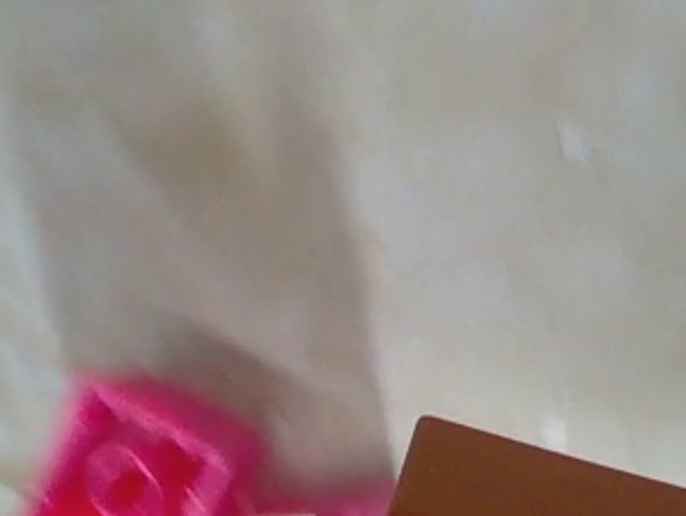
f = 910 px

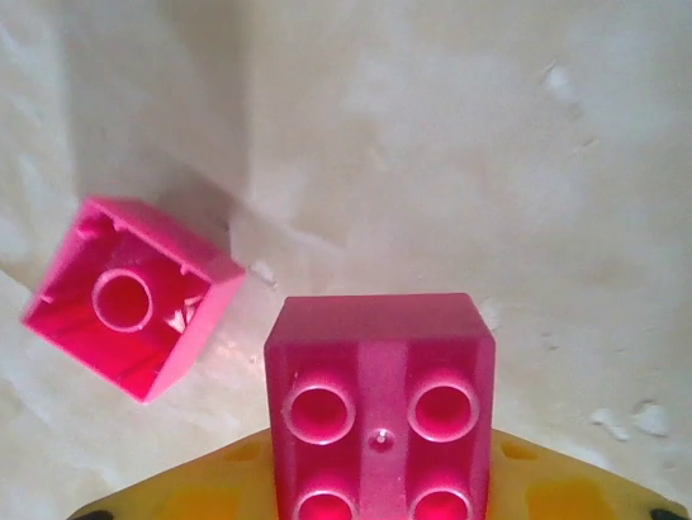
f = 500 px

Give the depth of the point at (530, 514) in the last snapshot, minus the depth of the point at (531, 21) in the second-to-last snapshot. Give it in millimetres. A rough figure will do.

-106

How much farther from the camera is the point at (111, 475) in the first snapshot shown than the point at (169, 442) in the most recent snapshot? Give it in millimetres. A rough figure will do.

47

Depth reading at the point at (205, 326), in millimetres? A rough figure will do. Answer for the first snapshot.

192

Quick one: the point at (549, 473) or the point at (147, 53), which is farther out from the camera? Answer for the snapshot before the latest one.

point at (147, 53)

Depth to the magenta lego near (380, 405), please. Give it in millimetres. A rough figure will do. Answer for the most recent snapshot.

66

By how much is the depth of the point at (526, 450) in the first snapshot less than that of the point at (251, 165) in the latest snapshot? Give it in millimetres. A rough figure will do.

35

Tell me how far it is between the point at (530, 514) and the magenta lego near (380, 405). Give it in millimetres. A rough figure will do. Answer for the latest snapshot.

24

